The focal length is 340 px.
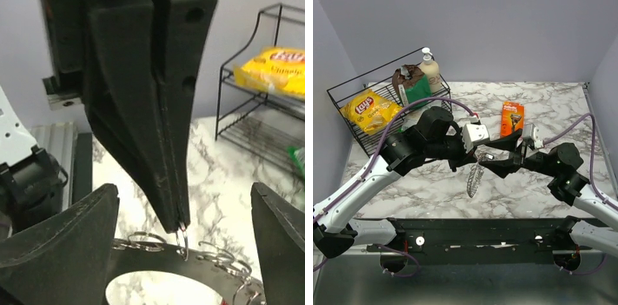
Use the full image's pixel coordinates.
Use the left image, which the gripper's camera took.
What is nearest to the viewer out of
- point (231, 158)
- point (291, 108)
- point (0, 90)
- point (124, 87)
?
point (124, 87)

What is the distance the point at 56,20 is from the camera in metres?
0.129

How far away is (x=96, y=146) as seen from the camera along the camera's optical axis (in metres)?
0.738

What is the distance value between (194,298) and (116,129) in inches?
14.00

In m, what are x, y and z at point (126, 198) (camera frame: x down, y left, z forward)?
(0.081, 0.044, 0.612)

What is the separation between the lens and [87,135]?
0.771 metres

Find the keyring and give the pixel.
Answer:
(178, 284)

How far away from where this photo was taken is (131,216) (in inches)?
22.85

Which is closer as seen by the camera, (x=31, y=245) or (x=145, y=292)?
(x=31, y=245)

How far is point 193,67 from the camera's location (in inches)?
5.81

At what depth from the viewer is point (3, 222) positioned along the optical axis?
1.933 ft

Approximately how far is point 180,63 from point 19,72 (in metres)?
0.649

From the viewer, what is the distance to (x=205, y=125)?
2.537 feet

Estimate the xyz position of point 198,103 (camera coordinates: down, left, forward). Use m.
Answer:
(-0.117, -0.110, 0.801)

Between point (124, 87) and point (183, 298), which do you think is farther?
point (183, 298)

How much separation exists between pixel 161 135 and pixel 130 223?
0.428 m

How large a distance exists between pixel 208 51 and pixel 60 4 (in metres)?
0.646

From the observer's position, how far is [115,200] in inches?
6.00
